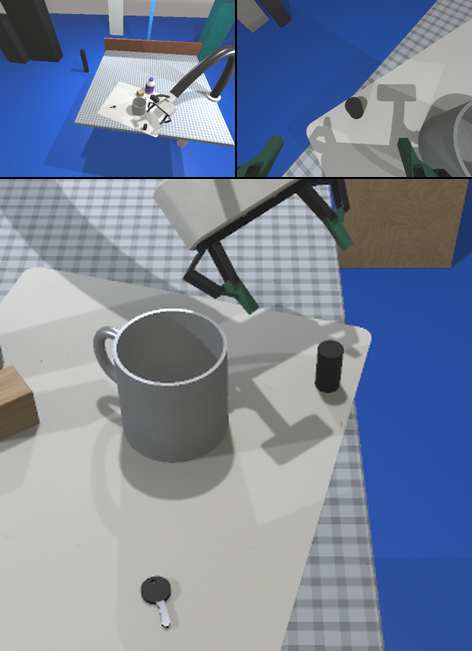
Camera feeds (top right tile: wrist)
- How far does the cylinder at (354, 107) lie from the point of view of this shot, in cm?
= 17.6
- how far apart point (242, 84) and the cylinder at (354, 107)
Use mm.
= 1462
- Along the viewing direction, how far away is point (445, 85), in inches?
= 8.5
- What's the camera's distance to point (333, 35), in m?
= 1.326
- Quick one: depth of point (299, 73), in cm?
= 120.5
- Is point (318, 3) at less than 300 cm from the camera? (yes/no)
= Yes.
